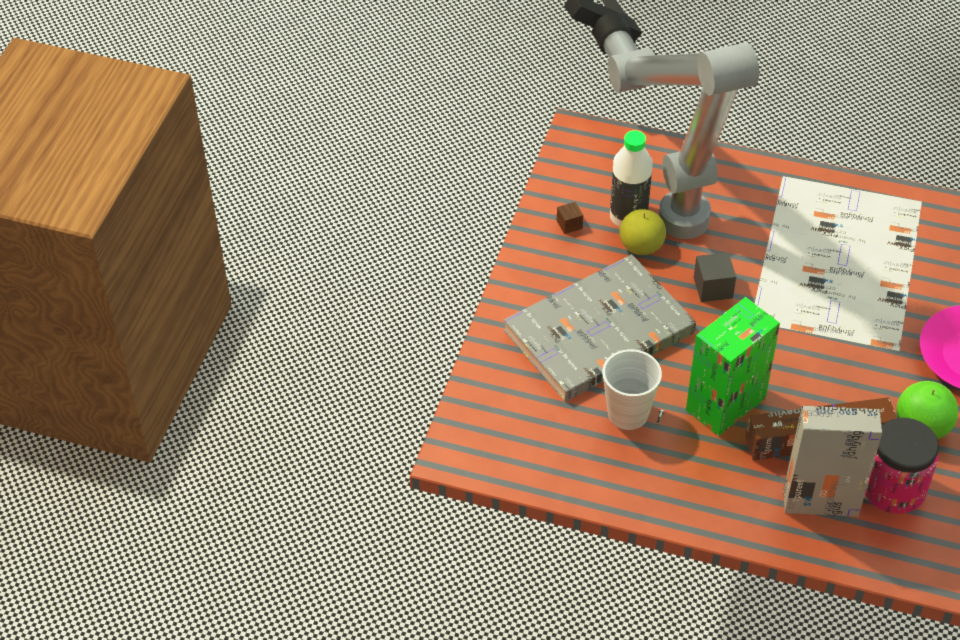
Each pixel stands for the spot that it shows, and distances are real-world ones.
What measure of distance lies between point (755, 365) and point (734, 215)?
38.5 cm

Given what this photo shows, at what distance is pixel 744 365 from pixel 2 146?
143.9 cm

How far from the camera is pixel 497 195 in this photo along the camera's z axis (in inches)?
152.82

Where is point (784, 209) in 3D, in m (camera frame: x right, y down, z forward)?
(0.457, -0.166, 2.661)

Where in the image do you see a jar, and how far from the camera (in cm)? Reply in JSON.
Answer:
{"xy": [903, 466], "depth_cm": 223.4}

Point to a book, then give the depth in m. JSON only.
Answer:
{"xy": [597, 325], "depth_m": 2.490}

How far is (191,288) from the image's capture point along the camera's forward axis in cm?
343.1

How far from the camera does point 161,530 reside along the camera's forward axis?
3334 mm

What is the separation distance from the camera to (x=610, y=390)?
2340 mm

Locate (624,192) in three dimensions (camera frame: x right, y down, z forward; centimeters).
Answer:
(21.0, -18.5, 258.2)

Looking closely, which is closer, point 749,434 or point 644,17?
point 749,434

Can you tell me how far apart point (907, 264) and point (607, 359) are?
52.4 cm

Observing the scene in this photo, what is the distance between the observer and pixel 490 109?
4055 millimetres

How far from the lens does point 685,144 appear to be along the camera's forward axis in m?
2.484

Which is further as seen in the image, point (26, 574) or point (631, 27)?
point (26, 574)

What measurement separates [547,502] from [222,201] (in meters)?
1.750

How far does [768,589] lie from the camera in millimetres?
3244

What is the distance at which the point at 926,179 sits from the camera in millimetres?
3904

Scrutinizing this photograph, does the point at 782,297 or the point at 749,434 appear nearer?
the point at 749,434
